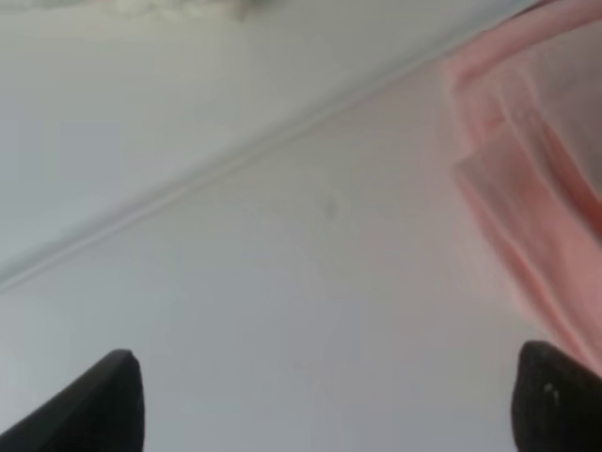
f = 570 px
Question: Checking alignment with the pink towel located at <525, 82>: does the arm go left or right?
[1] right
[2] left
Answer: 1

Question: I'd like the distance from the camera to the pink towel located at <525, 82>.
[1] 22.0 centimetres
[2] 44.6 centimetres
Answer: 1

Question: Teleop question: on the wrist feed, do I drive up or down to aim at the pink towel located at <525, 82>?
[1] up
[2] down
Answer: 1

